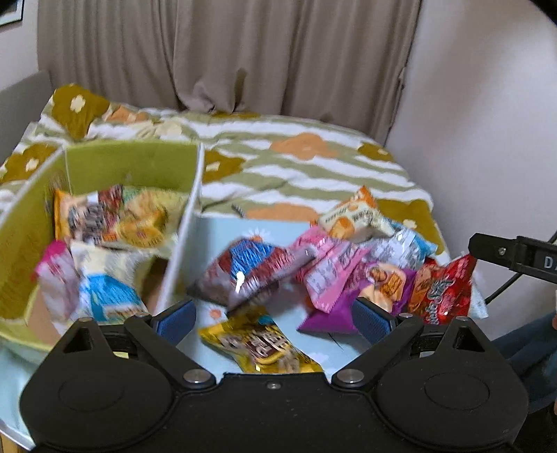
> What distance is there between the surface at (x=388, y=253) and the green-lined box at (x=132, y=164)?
408 mm
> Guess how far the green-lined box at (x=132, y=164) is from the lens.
350 mm
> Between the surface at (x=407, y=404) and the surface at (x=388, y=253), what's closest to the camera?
the surface at (x=407, y=404)
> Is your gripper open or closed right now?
Your gripper is open, with a clear gap between its two black fingers.
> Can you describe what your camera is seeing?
Your black gripper is over a pale surface scattered with colorful shiny packs, with an open box holding more packs on the left and a curtained window behind.
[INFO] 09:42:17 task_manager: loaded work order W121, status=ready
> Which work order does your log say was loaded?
The log says work order W121 was loaded.
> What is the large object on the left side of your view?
It is an open box with several colorful packs inside.
